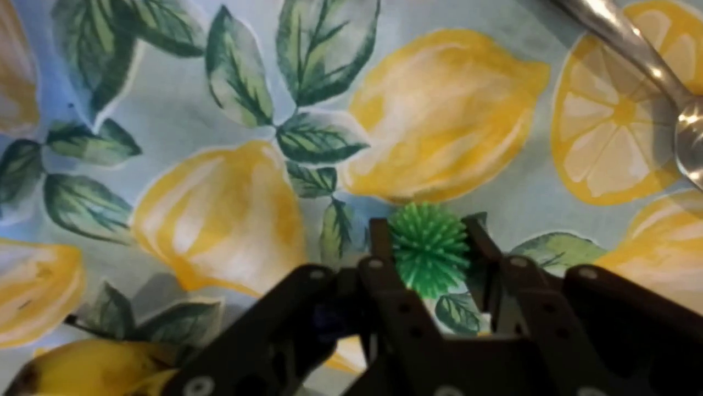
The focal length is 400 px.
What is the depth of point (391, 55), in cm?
15.1
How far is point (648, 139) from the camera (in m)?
0.166
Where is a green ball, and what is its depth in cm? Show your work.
Pixel: (428, 250)
Edge pixels: (421, 203), (439, 298)
Size in pixels = sqrt((439 - 421)^2 + (298 - 203)^2) = 97 px
Real size ≈ 3.8 cm
Distance from the camera = focal length * real size / size in pixels = 400 * 3.8 / 97 = 15.7 cm
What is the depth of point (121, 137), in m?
0.144
